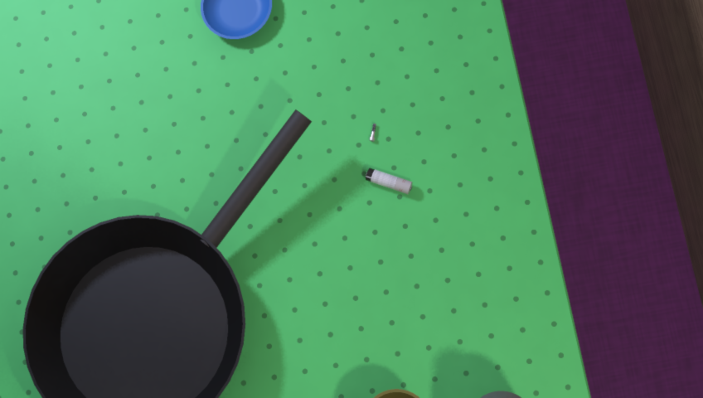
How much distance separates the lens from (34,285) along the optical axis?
1306 mm

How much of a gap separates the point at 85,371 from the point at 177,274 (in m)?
0.144

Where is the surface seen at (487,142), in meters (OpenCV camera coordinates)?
(0.148, -0.062, 1.337)

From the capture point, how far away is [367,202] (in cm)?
133.5

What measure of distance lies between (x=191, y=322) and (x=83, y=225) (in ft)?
0.556

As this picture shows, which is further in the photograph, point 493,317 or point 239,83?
point 239,83

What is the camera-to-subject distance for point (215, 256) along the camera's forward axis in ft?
4.268

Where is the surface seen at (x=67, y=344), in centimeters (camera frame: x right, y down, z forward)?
(-30.9, 15.8, 132.9)

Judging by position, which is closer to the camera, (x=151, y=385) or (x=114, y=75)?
(x=151, y=385)

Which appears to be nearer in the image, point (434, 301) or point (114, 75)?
point (434, 301)

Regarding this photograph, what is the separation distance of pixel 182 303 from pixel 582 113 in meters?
0.921

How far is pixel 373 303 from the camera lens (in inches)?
51.51

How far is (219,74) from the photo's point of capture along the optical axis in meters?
1.388

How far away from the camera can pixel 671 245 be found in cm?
194.3

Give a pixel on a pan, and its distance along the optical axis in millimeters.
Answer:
(145, 303), 1331 millimeters

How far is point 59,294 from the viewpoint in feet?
4.364

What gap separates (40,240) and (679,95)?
3.110 feet

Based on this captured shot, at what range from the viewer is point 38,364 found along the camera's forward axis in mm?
1296
